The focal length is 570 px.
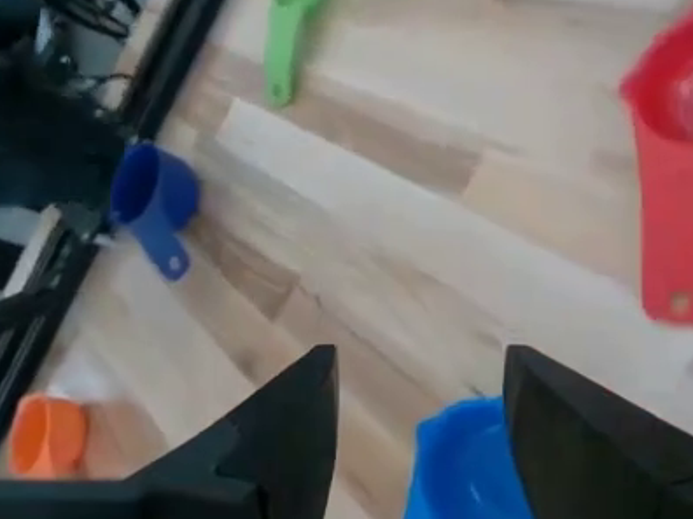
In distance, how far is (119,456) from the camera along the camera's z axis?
479 millimetres

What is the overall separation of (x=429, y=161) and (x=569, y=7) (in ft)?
0.383

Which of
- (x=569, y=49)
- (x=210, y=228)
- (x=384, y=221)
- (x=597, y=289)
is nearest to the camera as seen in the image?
(x=597, y=289)

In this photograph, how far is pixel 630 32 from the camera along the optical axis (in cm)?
29.2

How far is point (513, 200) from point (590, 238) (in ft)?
0.162

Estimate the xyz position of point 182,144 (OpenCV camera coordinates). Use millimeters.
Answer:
(-158, -112, 560)

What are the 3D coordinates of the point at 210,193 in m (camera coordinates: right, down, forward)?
(-0.118, -0.058, 0.504)

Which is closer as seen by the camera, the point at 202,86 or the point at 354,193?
the point at 354,193

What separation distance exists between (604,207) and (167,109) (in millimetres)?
468

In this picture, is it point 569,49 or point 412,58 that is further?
point 412,58

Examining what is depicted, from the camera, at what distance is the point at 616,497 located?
0.064 m

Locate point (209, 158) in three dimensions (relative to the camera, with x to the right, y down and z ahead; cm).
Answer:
(-12.4, -9.2, 52.2)

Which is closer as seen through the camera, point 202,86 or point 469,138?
point 469,138

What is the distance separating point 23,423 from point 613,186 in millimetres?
528

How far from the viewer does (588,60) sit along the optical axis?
0.303m

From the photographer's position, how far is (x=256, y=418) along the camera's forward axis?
0.074m

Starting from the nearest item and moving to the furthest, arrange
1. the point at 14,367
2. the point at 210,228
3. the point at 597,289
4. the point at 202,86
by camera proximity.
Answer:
the point at 597,289 → the point at 210,228 → the point at 202,86 → the point at 14,367

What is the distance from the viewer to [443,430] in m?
0.264

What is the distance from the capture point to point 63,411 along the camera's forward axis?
512 millimetres

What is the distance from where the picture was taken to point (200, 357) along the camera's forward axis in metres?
0.447

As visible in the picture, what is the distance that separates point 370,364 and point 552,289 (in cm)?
11.7

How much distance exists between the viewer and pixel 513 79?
1.088 ft

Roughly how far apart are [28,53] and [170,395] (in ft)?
0.866
